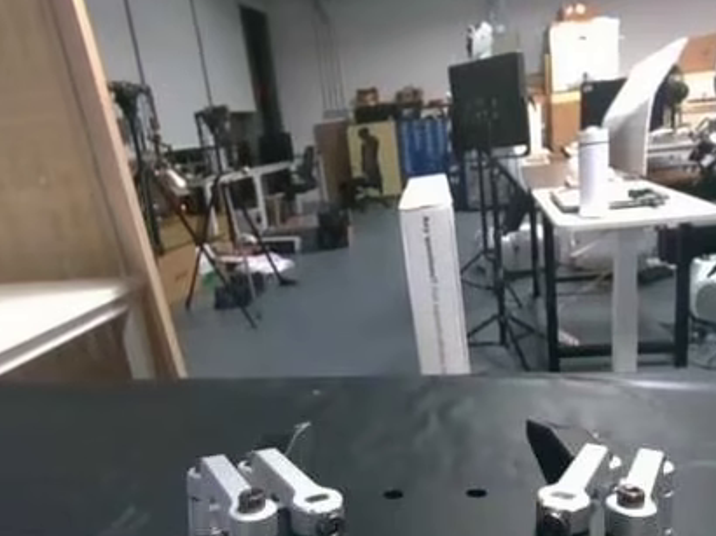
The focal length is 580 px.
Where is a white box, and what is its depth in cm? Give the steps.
Location: (428, 226)
Opposite edges: (409, 280), (457, 273)
Apparent size = √((457 − 409)² + (280 − 273)²) = 49 px
Physical size ≈ 10.5 cm
Depth = focal length × physical size ÷ apparent size = 580 × 10.5 ÷ 49 = 124.3 cm
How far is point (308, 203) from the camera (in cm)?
732.2
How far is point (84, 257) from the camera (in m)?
1.649
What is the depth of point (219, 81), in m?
6.955
